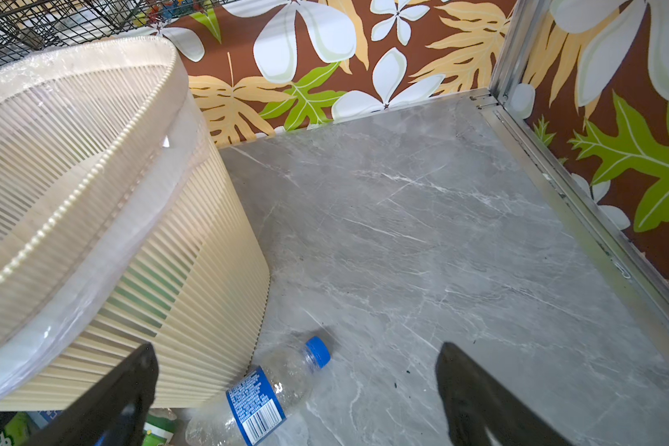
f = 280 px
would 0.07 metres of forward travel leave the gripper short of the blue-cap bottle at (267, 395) Yes
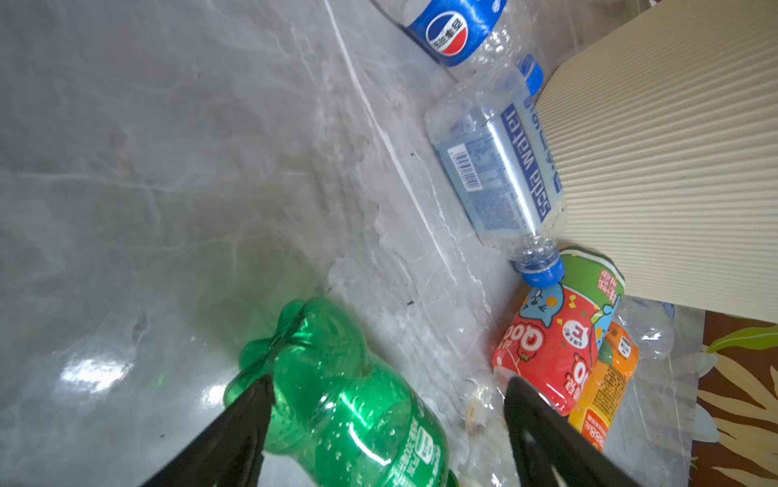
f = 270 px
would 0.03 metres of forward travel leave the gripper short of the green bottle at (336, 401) No
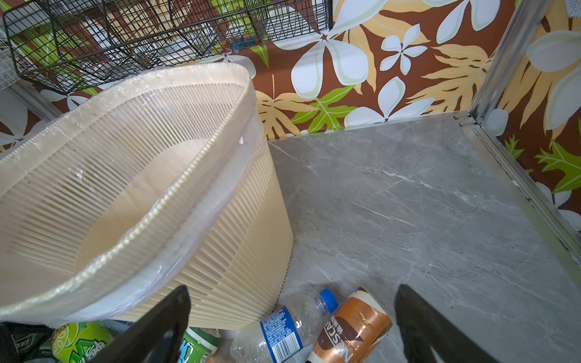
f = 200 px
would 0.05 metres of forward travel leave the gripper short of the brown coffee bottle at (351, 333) Yes
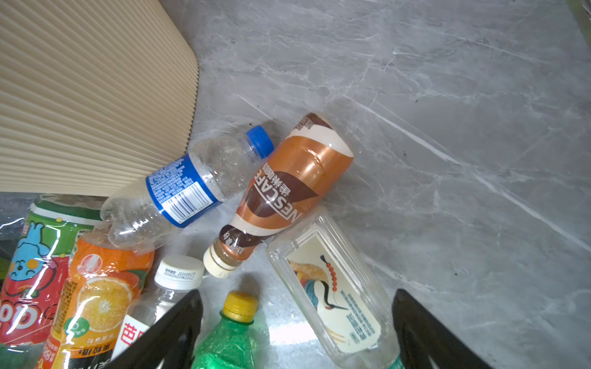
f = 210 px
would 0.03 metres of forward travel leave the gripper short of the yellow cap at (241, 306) Yes
